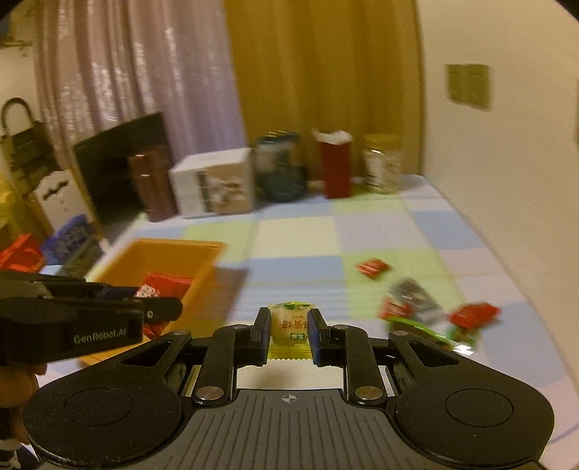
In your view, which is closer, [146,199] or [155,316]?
[155,316]

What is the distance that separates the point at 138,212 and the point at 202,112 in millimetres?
844

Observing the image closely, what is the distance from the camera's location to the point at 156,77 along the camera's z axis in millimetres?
1276

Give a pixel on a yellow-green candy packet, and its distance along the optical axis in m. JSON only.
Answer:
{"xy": [291, 319], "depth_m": 0.125}

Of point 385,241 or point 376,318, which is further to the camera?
point 385,241

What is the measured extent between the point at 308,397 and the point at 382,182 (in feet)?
2.115

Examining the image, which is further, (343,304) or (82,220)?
(82,220)

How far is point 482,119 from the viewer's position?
36.8 cm

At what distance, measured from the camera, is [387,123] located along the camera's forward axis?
0.650 m

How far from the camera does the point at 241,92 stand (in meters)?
0.622

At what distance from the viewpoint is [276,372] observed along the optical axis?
11.65 inches

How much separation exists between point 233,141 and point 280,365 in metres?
1.469

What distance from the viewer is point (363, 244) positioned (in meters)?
0.484

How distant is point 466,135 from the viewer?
44.0 cm

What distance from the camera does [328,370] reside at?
0.946 ft

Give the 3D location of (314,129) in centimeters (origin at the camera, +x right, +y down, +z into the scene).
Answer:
(7.1, -32.6, 67.5)

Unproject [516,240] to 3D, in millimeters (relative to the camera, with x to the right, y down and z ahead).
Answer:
(381, -16, 329)

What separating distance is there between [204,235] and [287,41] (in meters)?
0.534
